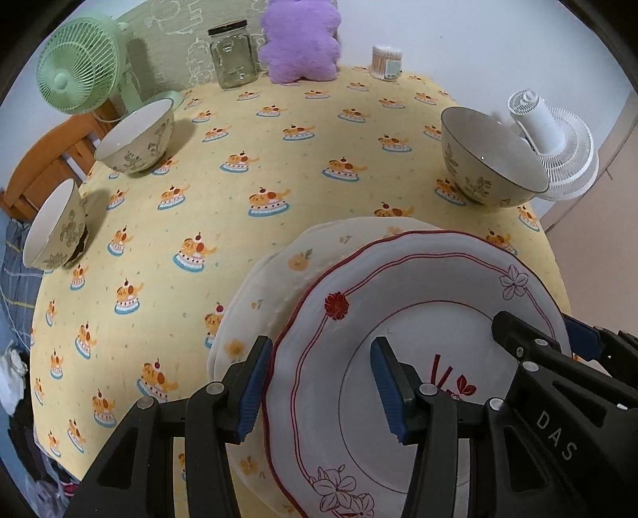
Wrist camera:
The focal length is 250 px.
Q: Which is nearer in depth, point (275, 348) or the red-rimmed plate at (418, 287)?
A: point (275, 348)
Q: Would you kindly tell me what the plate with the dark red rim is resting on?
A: Another plate, with yellow flowers
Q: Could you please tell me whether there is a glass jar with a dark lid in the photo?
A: Yes, there is.
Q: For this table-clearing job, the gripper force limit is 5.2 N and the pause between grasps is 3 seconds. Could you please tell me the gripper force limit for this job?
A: The gripper force limit is 5.2 N.
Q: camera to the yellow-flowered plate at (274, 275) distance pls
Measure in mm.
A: 139
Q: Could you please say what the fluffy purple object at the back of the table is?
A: It appears to be a plush toy.
